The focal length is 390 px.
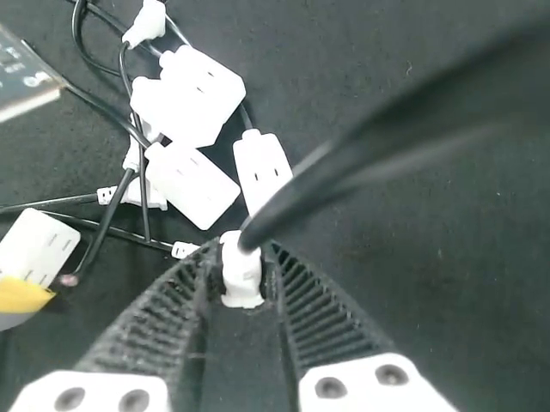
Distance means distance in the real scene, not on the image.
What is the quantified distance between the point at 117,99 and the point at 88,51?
44mm

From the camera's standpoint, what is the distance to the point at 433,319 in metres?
0.23

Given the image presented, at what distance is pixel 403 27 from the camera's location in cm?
28.4

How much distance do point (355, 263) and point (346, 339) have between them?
5.88 inches

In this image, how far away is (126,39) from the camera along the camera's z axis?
24.7cm

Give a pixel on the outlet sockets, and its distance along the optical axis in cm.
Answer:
[191, 184], 21.7 cm

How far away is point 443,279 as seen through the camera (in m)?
0.23

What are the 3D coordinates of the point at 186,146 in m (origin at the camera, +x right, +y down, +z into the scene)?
(-0.048, -0.031, 0.223)

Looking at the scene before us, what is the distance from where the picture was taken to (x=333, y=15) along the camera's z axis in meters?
0.28

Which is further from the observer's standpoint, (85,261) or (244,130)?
(244,130)

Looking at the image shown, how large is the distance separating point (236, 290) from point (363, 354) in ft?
0.16

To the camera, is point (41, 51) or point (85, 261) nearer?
point (85, 261)

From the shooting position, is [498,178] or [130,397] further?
[498,178]

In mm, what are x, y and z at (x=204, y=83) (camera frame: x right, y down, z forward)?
(-40, -72, 239)

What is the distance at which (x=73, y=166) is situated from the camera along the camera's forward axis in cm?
24.6

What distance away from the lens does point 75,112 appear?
25.7 cm

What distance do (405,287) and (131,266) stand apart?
0.16 m

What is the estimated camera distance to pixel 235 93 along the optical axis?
0.794 ft
